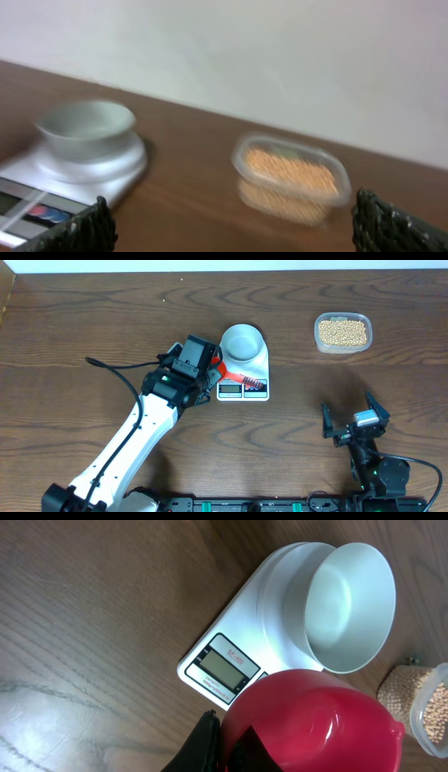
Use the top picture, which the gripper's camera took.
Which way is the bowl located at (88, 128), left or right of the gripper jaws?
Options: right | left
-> left
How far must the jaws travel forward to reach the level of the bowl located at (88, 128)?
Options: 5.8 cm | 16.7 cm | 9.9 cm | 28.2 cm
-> 28.2 cm
